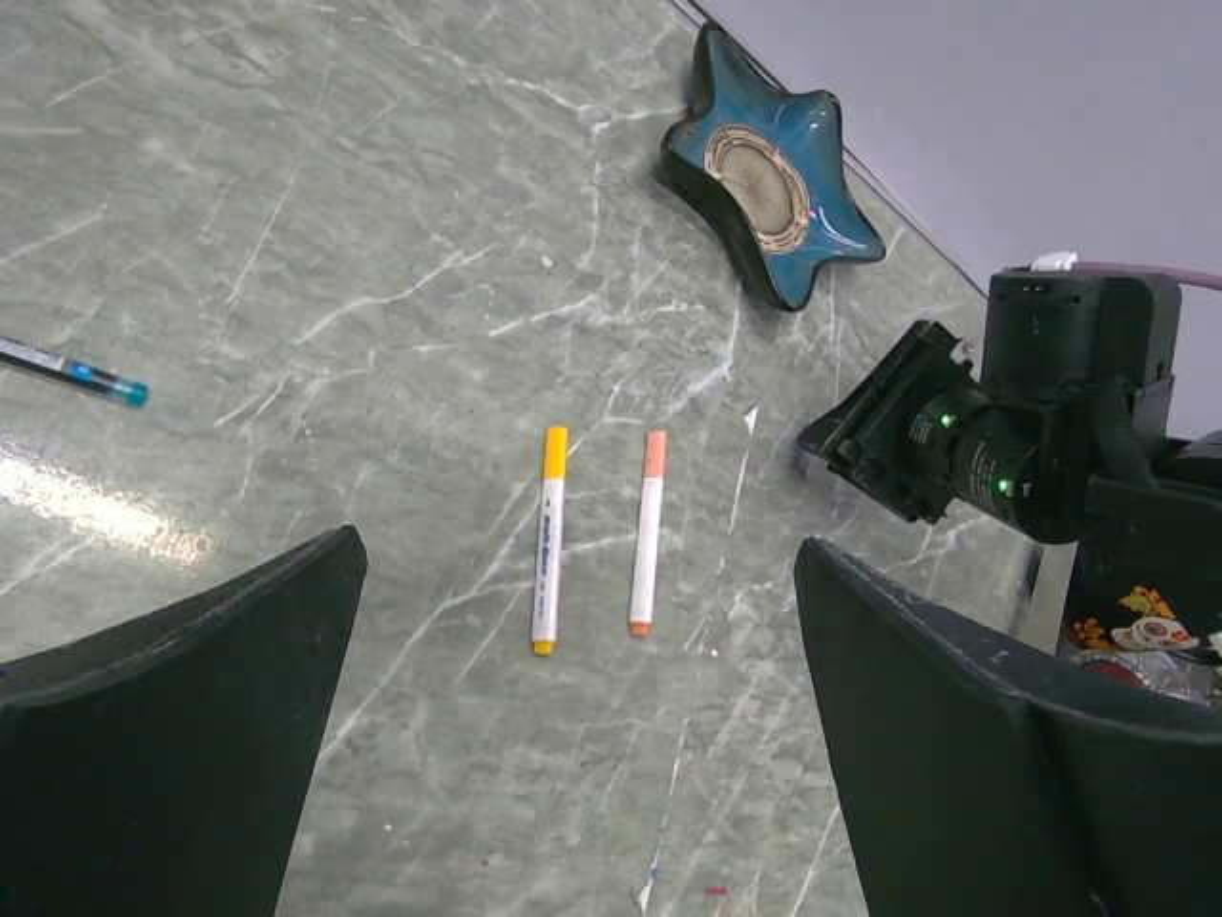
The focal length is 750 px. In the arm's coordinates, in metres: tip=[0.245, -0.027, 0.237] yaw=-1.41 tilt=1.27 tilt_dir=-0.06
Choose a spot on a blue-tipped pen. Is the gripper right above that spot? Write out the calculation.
Blue-tipped pen: at (77, 371)
Going straight down, the gripper lands at: (301, 632)
Offset right in the picture ≈ -0.101 m
Offset up in the picture ≈ 0.095 m
Picture right, in the arm's axes = (cos(yaw), sin(yaw)) = (cos(-1.41), sin(-1.41)) = (0.160, -0.987)
Picture up, in the arm's axes = (-sin(yaw), cos(yaw)) = (0.987, 0.160)
Move = offset right × picture right + offset up × picture up = -0.101 × (0.160, -0.987) + 0.095 × (0.987, 0.160) = (0.078, 0.115) m
Target = tip + move = (0.245, -0.027) + (0.078, 0.115) = (0.323, 0.088) m
Distance to move = √(0.078² + 0.115²) = 0.139 m
Lined up (within 0.02 m)? 0.139 ≥ 0.02, so no
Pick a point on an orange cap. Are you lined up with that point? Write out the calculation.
Orange cap: at (653, 453)
Going straight down, the gripper lands at: (301, 632)
Offset right in the picture ≈ 0.187 m
Offset up in the picture ≈ 0.118 m
Picture right, in the arm's axes = (cos(yaw), sin(yaw)) = (cos(-1.41), sin(-1.41)) = (0.160, -0.987)
Picture up, in the arm's axes = (-sin(yaw), cos(yaw)) = (0.987, 0.160)
Move = offset right × picture right + offset up × picture up = 0.187 × (0.160, -0.987) + 0.118 × (0.987, 0.160) = (0.146, -0.166) m
Target = tip + move = (0.245, -0.027) + (0.146, -0.166) = (0.391, -0.193) m
Distance to move = √(0.146² + (-0.166)²) = 0.221 m
Lined up (within 0.02 m)? 0.221 ≥ 0.02, so no
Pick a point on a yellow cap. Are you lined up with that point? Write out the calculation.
Yellow cap: at (552, 453)
Going straight down, the gripper lands at: (301, 632)
Offset right in the picture ≈ 0.118 m
Offset up in the picture ≈ 0.104 m
Picture right, in the arm's axes = (cos(yaw), sin(yaw)) = (cos(-1.41), sin(-1.41)) = (0.160, -0.987)
Picture up, in the arm's axes = (-sin(yaw), cos(yaw)) = (0.987, 0.160)
Move = offset right × picture right + offset up × picture up = 0.118 × (0.160, -0.987) + 0.104 × (0.987, 0.160) = (0.122, -0.100) m
Target = tip + move = (0.245, -0.027) + (0.122, -0.100) = (0.367, -0.127) m
Distance to move = √(0.122² + (-0.100)²) = 0.158 m
Lined up (within 0.02 m)? 0.158 ≥ 0.02, so no
